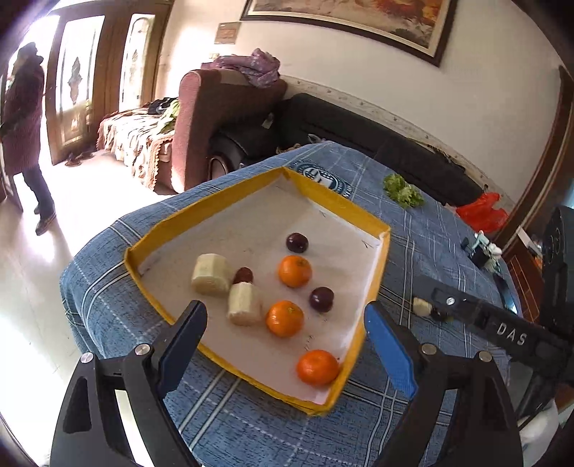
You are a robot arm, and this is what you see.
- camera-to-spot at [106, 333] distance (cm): 14
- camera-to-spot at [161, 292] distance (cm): 19
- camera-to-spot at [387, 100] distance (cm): 135
